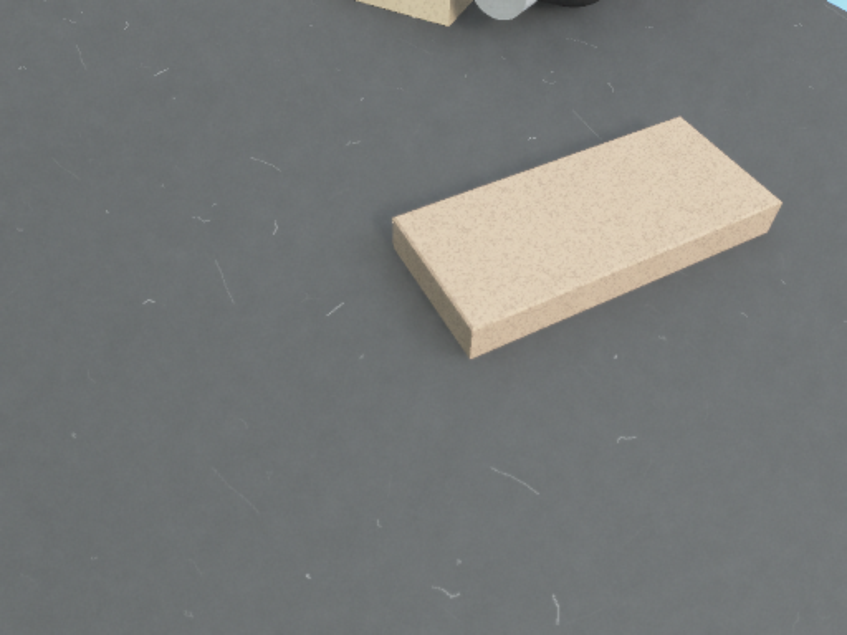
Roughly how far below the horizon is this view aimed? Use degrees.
About 51°.

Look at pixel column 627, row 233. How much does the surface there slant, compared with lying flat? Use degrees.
About 0°.

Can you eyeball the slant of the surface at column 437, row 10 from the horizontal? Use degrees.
About 90°.

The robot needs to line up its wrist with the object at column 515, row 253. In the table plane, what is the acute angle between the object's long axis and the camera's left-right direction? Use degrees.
About 27°.

